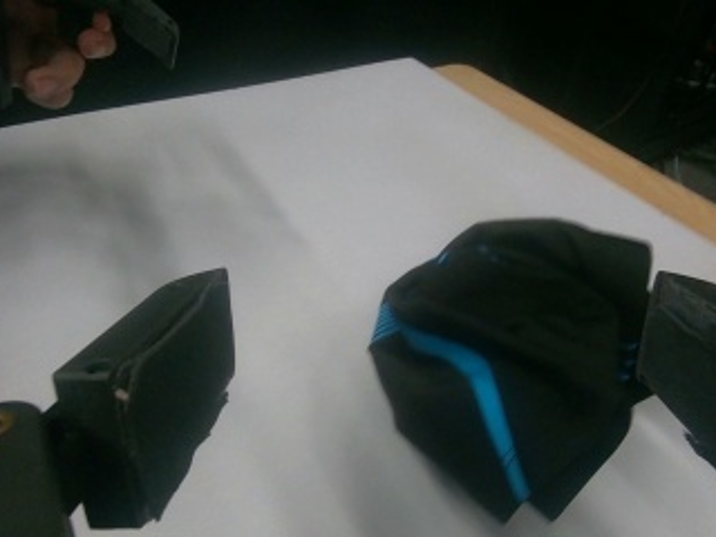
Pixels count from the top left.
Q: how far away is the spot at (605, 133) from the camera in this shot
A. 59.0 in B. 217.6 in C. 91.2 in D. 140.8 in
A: A.
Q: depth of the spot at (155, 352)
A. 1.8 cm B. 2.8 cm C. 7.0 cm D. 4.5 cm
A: C.
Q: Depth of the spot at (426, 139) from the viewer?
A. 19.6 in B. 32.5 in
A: A.
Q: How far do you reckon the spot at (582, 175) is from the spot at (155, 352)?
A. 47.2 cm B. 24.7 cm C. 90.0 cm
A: A.
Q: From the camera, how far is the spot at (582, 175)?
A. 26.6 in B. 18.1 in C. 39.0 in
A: B.
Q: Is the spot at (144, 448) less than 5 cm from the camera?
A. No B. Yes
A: A.
